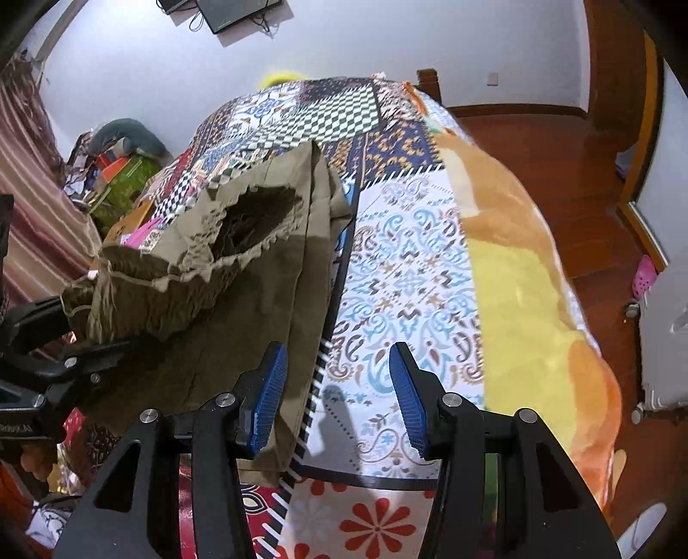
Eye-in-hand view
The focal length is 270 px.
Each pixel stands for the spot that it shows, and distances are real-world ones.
Operator: how far apart point <481, 225> and point <525, 433>
No need to be exact.
Robot: Approx. 0.20 m
Operator: Tell me the distance between point <302, 291> and point <423, 191>. No need to be exact.
Robot: Approx. 0.15 m
Operator: What is the direct line distance between point <378, 275> and point <245, 412>? No need to be exact.
Robot: Approx. 0.15 m
Operator: What's the depth to point <302, 291>? No need to be exact.
Robot: Approx. 0.20 m
Operator: Is the separation between point <525, 433> and the camera under 0.02 m?
Robot: No
Operator: Work out whether point <481, 225> or point <348, 411> is the more distant one.
Robot: Point <481, 225>
Operator: Could you check if point <423, 191> is closer to the camera than 0.12 m?
Robot: No
Operator: Which of point <378, 275> and point <245, 412> is the camera farther from?
Robot: Point <378, 275>
